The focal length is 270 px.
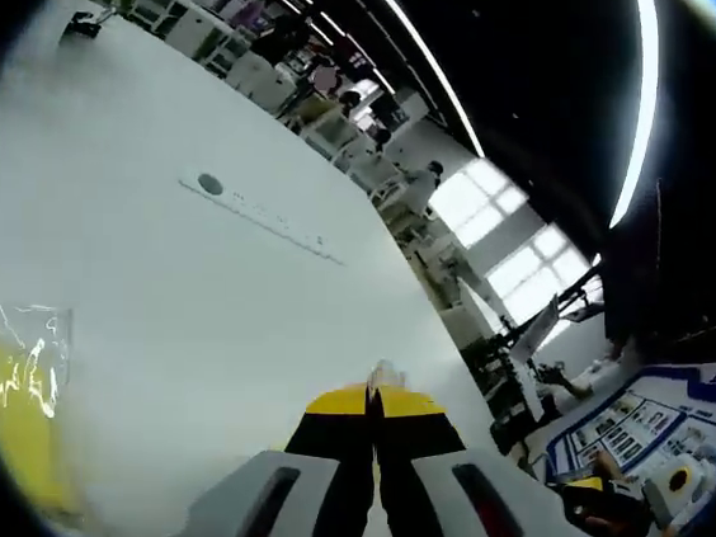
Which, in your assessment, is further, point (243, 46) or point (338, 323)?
point (243, 46)

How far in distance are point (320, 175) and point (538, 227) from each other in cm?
500.1

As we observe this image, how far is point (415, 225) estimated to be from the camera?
4.912m

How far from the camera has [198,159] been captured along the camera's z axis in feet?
1.034

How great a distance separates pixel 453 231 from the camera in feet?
17.054

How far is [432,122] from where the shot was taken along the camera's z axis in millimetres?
6098

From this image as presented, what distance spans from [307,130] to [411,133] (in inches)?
197.78

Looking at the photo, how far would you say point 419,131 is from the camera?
6.222 m

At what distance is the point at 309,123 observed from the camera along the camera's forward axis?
224.0cm

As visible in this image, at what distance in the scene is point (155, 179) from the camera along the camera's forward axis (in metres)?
0.225

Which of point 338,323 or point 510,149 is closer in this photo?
point 338,323

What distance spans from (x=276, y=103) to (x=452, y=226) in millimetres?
4108

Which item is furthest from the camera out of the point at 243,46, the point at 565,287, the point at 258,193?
the point at 565,287

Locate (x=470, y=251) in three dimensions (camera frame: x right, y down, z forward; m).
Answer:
(2.184, -0.314, 4.926)

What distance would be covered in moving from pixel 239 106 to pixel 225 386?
2.321ft

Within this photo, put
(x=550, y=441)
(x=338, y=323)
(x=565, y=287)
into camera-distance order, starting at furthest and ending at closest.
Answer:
(x=565, y=287) → (x=550, y=441) → (x=338, y=323)

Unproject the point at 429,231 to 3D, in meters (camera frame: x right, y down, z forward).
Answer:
(1.339, -0.687, 4.891)

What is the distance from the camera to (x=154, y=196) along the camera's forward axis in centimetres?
21.4

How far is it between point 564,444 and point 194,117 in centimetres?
465.2

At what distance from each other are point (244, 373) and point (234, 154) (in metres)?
0.381

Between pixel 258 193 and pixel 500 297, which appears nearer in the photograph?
pixel 258 193

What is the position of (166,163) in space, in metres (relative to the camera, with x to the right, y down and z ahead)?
(-0.239, -0.127, 0.253)

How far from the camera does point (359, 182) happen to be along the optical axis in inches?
118.03
